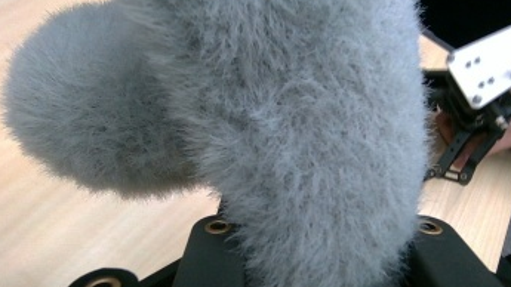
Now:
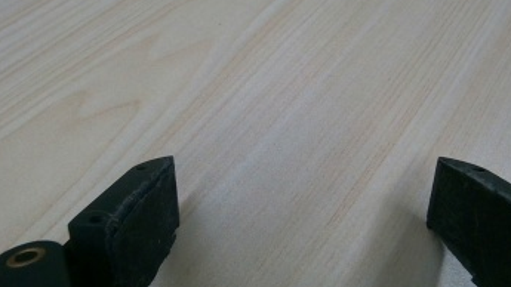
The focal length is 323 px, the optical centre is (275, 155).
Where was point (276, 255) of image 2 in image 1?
out of view
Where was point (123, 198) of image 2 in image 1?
on the gripper
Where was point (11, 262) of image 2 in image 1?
on the gripper
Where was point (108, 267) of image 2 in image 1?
on the gripper
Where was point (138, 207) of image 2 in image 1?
on the gripper
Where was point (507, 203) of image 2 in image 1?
on the gripper
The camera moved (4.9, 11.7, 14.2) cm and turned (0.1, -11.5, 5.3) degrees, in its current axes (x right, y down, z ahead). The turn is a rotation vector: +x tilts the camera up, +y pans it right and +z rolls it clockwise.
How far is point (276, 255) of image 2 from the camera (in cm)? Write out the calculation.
Same point in image 1: out of view, so can't triangulate
Estimated depth ≈ 10.1 cm
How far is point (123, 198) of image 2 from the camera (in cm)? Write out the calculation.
Same point in image 1: it moves with the camera, so can't triangulate
Estimated depth ≈ 6.7 cm
